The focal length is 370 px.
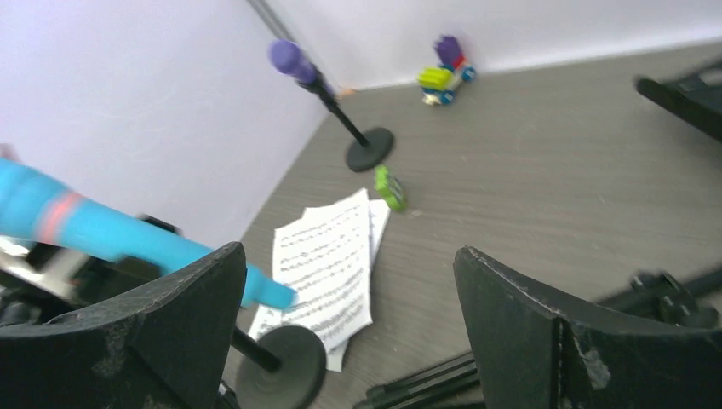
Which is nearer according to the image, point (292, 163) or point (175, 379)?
point (175, 379)

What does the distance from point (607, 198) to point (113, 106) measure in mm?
841

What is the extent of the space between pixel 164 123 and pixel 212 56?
0.615 feet

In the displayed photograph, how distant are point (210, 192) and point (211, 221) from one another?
0.230 feet

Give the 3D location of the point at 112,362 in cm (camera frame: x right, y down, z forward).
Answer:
(-4.5, 2.9, 6.8)

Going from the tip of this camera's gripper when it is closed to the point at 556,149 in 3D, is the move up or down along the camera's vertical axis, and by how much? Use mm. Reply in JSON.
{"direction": "up", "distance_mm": 101}

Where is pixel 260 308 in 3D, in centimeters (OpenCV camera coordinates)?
(-16.8, 17.5, 64.6)

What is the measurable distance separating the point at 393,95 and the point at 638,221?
0.567 m

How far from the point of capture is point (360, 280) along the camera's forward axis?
0.539 meters

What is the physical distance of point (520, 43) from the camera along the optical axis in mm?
641

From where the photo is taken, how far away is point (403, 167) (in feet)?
2.208

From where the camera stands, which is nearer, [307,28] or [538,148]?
[538,148]

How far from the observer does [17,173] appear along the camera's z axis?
8.70 inches

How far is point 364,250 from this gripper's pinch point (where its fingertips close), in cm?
43.5

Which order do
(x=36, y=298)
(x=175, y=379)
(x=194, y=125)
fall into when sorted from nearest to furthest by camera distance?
(x=175, y=379)
(x=36, y=298)
(x=194, y=125)

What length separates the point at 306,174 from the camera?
2.794 ft

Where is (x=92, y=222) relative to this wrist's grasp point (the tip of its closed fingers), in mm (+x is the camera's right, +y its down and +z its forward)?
(-166, -9, 84)

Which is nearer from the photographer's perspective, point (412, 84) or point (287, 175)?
point (412, 84)

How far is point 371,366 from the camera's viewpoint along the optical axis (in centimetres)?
47.4

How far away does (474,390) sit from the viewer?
37.7 centimetres

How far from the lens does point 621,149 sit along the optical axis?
456 mm

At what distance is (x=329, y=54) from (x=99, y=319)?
3.145 ft

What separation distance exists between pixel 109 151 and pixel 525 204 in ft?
2.476

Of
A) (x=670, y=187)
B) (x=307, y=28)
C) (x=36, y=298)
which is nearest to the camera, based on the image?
(x=36, y=298)

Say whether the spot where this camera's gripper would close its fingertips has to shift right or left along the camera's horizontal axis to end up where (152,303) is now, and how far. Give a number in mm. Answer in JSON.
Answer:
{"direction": "left", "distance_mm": 44}

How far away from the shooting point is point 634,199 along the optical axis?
1.355 ft

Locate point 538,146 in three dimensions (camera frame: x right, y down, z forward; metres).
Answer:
(0.264, -0.090, 0.531)
